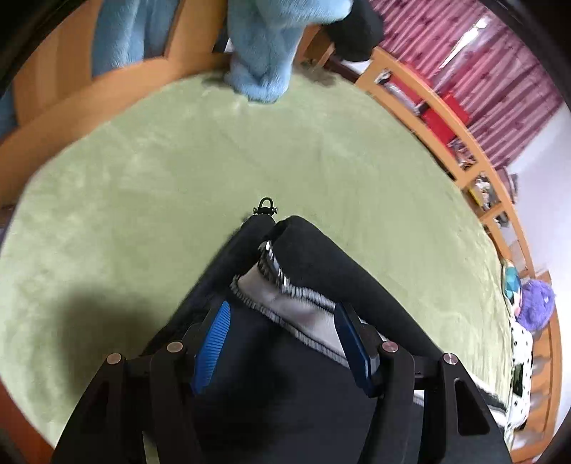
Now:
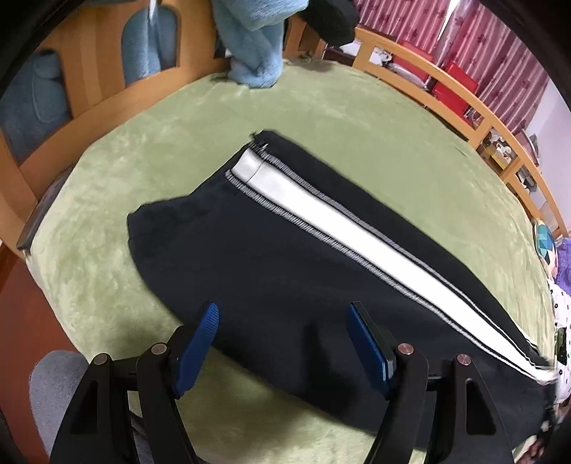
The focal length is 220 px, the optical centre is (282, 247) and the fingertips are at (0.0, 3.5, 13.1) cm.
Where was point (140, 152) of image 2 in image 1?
[100, 206]
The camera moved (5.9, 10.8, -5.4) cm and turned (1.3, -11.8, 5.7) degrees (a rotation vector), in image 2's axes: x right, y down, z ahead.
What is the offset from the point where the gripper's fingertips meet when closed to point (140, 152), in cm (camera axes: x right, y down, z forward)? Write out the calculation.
Match in image 1: (100, 206)
Lens distortion: too large to triangulate
Depth: about 22.9 cm
Right of the camera: about -19.1 cm
Down from the camera: about -12.7 cm
Offset = (right, down, depth) - fingertips = (-19.1, -12.7, 22.9) - (0.0, 3.5, 13.1) = (-19.1, -16.2, 9.8) cm
Between the fingers? no
